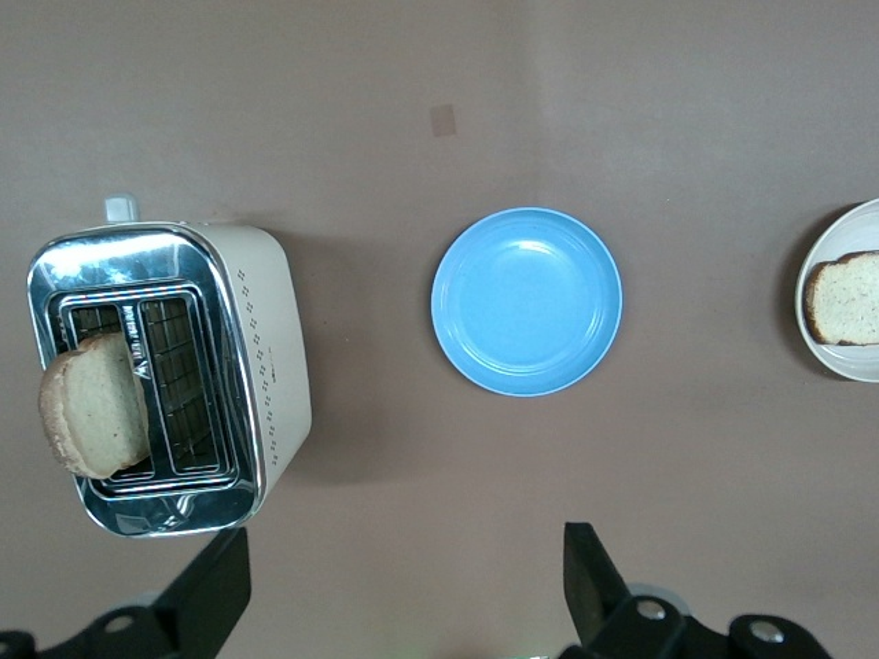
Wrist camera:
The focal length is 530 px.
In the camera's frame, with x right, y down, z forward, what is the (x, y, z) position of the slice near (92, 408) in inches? (-10.0, 2.1, 15.1)
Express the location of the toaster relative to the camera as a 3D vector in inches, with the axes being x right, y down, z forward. (-7.1, -1.1, 15.4)
